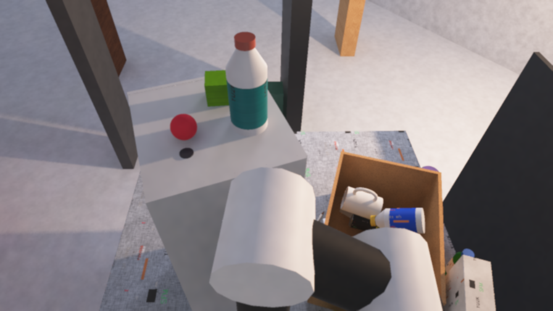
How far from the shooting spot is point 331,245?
0.360m

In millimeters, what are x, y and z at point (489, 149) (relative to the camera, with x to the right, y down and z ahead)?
(904, -27, 1512)

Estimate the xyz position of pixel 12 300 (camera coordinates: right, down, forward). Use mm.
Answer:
(-1269, 699, 1715)

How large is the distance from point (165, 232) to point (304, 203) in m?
0.294

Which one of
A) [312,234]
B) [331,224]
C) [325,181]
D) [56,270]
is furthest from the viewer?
[56,270]

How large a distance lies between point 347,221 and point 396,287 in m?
0.836

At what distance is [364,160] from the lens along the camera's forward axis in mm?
1099

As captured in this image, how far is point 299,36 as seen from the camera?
1.673m

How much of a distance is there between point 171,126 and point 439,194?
0.779m

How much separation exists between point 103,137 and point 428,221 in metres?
2.209

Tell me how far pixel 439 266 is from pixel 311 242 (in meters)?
0.654

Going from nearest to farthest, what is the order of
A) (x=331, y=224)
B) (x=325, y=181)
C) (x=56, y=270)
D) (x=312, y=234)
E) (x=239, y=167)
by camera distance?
(x=312, y=234), (x=239, y=167), (x=331, y=224), (x=325, y=181), (x=56, y=270)

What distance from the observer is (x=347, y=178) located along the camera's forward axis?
3.858 ft

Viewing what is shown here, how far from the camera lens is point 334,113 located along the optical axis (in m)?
2.699

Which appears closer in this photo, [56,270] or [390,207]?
[390,207]

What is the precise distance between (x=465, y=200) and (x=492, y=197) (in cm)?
20.6

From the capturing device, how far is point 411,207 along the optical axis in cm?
118.8

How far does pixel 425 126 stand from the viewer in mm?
2616

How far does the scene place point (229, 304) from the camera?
2.814 feet

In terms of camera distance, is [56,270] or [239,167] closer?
[239,167]

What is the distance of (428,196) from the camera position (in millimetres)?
1102

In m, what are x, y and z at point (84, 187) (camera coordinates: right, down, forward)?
(-1.173, 0.198, 2.183)
